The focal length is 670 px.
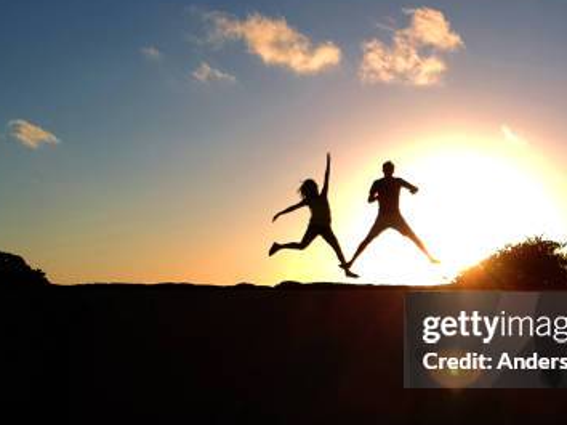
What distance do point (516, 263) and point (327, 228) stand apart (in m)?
21.6

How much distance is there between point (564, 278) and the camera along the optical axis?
29.3 meters

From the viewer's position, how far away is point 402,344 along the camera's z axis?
336 inches

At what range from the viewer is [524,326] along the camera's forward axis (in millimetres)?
8248

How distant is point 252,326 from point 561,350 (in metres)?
3.93

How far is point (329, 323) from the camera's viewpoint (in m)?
9.12

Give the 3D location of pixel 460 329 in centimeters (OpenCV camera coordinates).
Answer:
(219, 144, 822)

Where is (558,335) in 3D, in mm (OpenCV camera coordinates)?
(3459, 1552, 8319)

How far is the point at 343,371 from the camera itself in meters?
7.92

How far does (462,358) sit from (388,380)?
957 mm

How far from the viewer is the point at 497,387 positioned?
25.2ft

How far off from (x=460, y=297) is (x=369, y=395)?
2.03 m

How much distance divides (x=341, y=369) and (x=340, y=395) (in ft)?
1.76

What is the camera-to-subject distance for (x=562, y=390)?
25.7ft

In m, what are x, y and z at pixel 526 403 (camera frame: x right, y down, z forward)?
(2.73, 2.15, 7.45)

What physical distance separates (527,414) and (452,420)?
0.90 m

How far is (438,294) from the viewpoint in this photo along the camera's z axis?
8.91 meters

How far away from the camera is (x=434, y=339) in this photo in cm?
820
